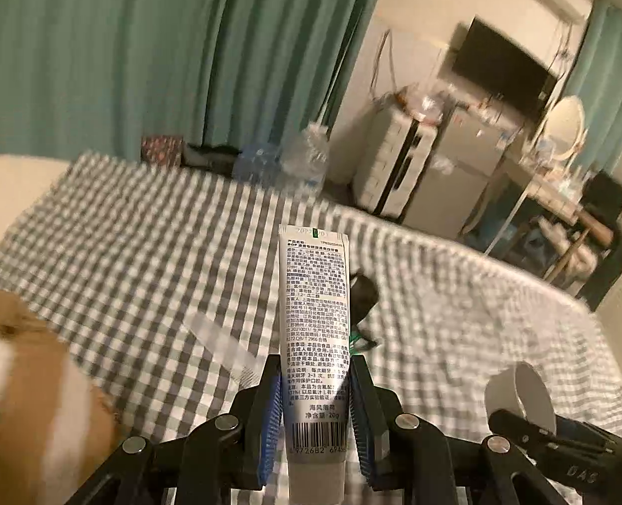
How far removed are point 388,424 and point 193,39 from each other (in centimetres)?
194.8

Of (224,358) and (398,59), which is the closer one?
(224,358)

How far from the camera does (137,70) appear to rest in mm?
928

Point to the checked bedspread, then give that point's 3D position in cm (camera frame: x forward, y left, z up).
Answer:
(151, 245), at (30.8, 17.6, 1.2)

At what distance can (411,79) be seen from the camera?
156.6 cm

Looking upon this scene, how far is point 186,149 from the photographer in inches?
62.88

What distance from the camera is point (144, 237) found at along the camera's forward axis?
1.029 feet

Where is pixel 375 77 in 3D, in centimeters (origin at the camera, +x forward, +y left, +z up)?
(159.7, -37.6, 106.1)

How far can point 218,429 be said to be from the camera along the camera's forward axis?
69mm

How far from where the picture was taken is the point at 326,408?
0.094 metres

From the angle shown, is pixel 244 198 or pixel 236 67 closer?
pixel 244 198

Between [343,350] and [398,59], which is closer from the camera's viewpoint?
[343,350]

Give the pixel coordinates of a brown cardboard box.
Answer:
(26, 369)

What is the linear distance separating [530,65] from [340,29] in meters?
1.213

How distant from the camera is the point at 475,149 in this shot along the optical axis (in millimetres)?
1415

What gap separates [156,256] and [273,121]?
1.783m

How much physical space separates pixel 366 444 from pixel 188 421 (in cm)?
18.3

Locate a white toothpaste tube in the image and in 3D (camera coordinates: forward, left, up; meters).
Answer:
[314, 324], at (0.109, -0.001, -0.026)

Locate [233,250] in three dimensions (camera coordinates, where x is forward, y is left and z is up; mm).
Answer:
(329, 85, 3)

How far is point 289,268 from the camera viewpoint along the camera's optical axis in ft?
0.395
